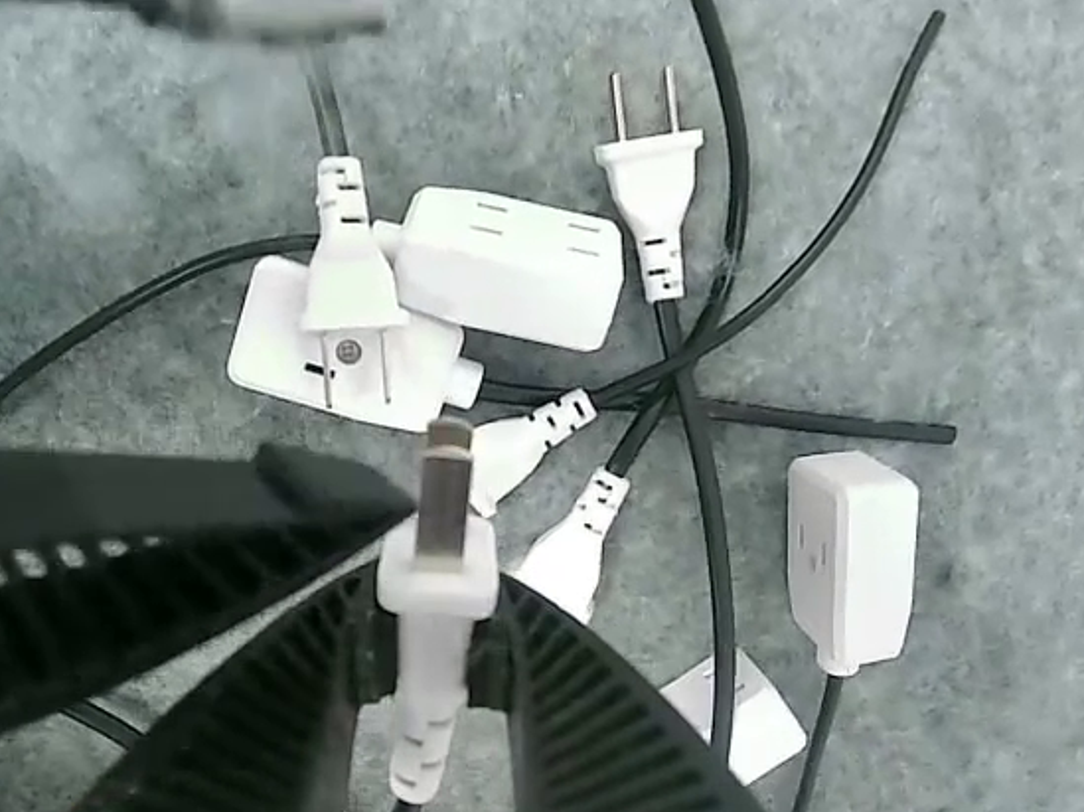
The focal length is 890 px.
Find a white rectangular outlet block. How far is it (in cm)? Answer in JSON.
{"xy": [514, 275], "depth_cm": 19.1}
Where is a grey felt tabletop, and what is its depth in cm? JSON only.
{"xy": [70, 159], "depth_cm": 20.7}
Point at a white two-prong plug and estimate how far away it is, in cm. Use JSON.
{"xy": [439, 558], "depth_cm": 12.4}
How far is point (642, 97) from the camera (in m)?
0.211
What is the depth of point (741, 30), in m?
0.209
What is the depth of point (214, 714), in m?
0.097
